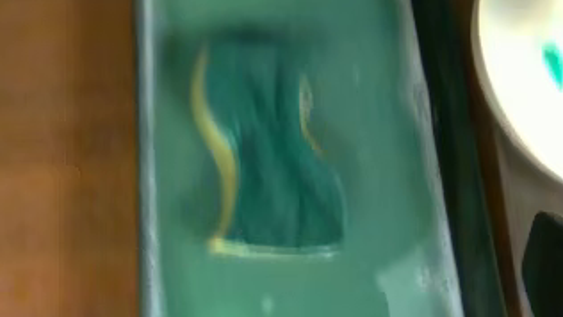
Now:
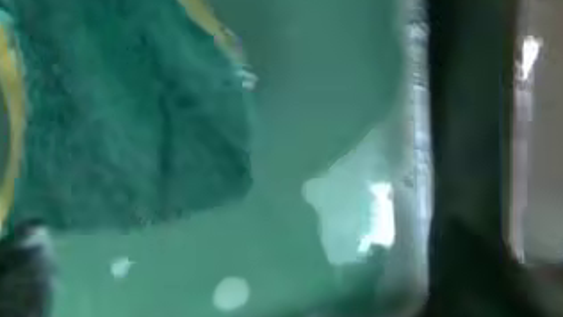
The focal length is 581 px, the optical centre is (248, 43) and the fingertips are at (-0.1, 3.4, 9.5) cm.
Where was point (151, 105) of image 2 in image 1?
[297, 192]
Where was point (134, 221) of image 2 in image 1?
[284, 241]
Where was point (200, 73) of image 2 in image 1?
[322, 181]
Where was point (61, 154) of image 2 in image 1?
[252, 205]
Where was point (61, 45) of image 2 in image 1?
[259, 153]
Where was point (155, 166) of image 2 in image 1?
[296, 218]
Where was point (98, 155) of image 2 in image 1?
[270, 208]
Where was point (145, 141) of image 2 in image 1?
[293, 210]
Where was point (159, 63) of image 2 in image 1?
[303, 173]
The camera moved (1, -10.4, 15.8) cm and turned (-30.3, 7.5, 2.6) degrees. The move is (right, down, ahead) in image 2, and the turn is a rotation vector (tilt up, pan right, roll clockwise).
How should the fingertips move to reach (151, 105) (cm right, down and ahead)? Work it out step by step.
In image 1: (297, 192)
Lens distortion: small
With the camera's turn undone = (297, 192) rotated by (30.3, -7.5, -2.6) degrees = (219, -124)
Disparity in y = -124 - 105 = -229 px
Pixels from centre = -124 - 43 = -167 px
Depth = (focal length * move down - pixels from centre * move ahead) / disparity = (581 * (-10.4) - (-167) * 15.8) / (-229) = (-6042.4 - (-2638.6)) / (-229) = -3403.8 / (-229) = 14.9 cm
Right of the camera = (x - centre x) * depth / focal length = (151 - 248) * 14.9 / 581 = -2.5 cm
Down from the camera = (y - centre y) * depth / focal length = (105 - 43) * 14.9 / 581 = 1.6 cm
Offset = (right, down, depth) - fingertips = (-2.5, 1.6, 14.9) - (-0.1, 3.4, 9.5) = (-2.4, -1.8, 5.4) cm
Between the fingers? no
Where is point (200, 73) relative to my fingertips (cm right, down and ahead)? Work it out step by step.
In image 1: (322, 181)
Lens distortion: small
With the camera's turn undone = (322, 181) rotated by (30.3, -7.5, -2.6) degrees = (243, -136)
Disparity in y = -136 - 73 = -209 px
Pixels from centre = -136 - 43 = -179 px
Depth = (focal length * move down - pixels from centre * move ahead) / disparity = (581 * (-10.4) - (-179) * 15.8) / (-209) = (-6042.4 - (-2828.2)) / (-209) = -3214.2 / (-209) = 15.4 cm
Right of the camera = (x - centre x) * depth / focal length = (200 - 248) * 15.4 / 581 = -1.3 cm
Down from the camera = (y - centre y) * depth / focal length = (73 - 43) * 15.4 / 581 = 0.8 cm
Offset = (right, down, depth) - fingertips = (-1.3, 0.8, 15.4) - (-0.1, 3.4, 9.5) = (-1.2, -2.6, 5.9) cm
Between the fingers? no
